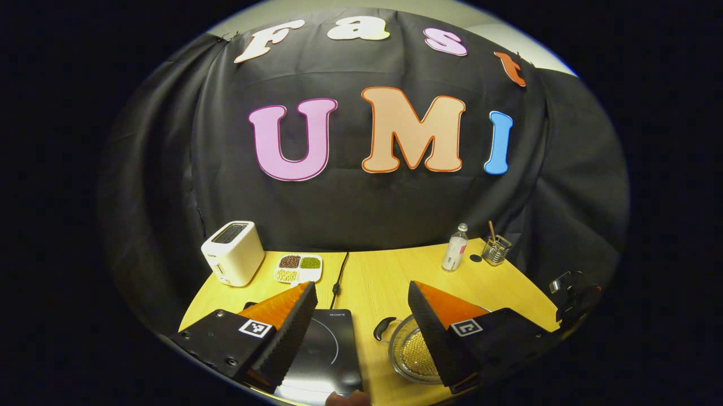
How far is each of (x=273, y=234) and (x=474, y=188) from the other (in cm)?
77.0

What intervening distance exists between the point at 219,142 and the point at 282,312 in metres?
0.685

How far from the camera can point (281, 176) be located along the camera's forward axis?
1.726 feet

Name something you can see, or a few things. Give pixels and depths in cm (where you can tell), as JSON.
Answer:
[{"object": "wire holder", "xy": [496, 250]}, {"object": "cooktop", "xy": [327, 344]}, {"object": "black cable", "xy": [336, 290]}, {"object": "pot", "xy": [414, 352]}, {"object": "small bottle", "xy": [454, 248], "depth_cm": 46.9}, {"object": "white toaster", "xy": [232, 251], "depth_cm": 38.5}]

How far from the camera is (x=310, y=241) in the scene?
0.632 metres

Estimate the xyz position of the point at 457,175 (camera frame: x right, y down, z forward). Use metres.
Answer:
(0.321, -0.117, 0.538)

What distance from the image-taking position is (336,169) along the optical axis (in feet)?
1.708

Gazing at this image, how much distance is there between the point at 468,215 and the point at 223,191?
94.0 cm

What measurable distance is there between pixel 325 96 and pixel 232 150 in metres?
0.372

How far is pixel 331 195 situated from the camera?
55.7 centimetres

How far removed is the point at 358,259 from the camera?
0.597 m

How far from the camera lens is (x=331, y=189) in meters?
0.549

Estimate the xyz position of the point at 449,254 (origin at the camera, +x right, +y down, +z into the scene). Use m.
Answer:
(0.269, 0.169, 0.488)

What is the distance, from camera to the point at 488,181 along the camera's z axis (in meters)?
0.548

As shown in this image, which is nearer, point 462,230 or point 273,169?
point 462,230

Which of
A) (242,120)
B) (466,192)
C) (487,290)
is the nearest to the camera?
(487,290)

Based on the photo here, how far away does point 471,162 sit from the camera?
519mm

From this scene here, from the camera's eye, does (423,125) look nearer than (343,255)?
Yes
